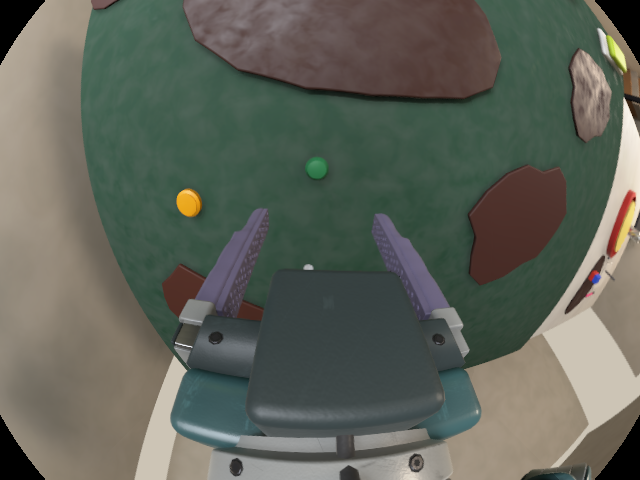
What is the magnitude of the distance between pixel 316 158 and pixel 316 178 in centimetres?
3.1

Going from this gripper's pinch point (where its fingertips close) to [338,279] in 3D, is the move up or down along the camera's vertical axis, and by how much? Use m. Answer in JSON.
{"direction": "down", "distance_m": 0.024}

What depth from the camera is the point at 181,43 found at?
0.657 ft

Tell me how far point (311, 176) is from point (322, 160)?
0.096 ft

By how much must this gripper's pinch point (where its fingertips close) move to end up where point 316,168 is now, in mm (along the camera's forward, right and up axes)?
(144, -6, 90)

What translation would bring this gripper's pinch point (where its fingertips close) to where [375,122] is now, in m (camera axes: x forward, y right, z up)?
(0.121, 0.082, 0.160)

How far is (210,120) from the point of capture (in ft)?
0.915

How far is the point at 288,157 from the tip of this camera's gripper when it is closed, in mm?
192

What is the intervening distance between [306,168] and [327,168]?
32 mm

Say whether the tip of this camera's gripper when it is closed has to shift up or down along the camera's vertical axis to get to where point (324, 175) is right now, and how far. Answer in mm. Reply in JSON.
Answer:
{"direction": "up", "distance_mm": 82}

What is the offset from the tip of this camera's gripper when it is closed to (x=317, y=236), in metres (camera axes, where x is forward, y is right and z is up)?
(0.221, -0.005, -0.009)

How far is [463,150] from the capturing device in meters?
0.303

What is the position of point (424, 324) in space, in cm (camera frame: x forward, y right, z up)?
(6.2, 3.4, -2.8)

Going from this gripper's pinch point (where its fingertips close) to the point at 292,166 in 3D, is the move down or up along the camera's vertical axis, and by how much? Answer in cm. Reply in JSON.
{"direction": "up", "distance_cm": 9.8}

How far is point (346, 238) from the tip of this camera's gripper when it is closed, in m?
0.229

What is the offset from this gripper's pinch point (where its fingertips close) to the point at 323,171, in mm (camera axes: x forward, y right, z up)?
(149, 4, 87)

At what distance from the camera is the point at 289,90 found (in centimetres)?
26.4

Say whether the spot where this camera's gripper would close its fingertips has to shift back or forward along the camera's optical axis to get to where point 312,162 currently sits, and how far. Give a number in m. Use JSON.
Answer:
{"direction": "forward", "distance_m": 0.142}

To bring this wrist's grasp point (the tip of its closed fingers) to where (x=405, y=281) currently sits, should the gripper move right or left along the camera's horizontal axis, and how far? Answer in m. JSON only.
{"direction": "right", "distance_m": 0.041}

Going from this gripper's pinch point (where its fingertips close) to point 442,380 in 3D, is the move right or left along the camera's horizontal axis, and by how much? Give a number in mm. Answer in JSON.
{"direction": "right", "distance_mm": 32}
